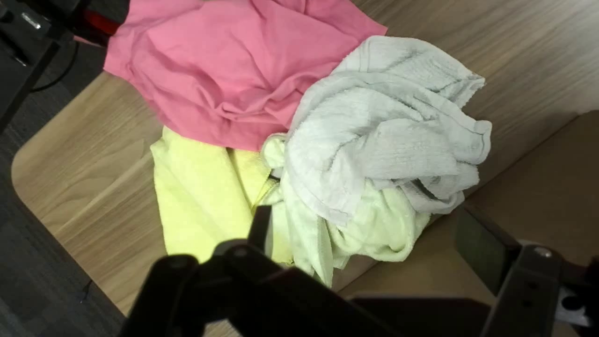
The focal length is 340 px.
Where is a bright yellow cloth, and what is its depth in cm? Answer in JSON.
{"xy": [213, 183], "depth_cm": 37.6}
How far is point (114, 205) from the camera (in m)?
0.434
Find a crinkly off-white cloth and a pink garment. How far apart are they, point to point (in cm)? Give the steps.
Crinkly off-white cloth: pixel (383, 130), depth: about 32.8 cm
Pink garment: pixel (221, 60), depth: about 36.1 cm
Gap across the image: about 18.1 cm
Depth gap = 36.1 - 32.8 = 3.3 cm
Straight-line distance = sqrt(gap across the image^2 + depth gap^2) = sqrt(18.1^2 + 3.3^2) = 18.4 cm
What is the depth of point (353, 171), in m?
0.343
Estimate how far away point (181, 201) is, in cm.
41.6
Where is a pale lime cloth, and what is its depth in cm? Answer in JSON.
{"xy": [379, 235], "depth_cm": 37.1}
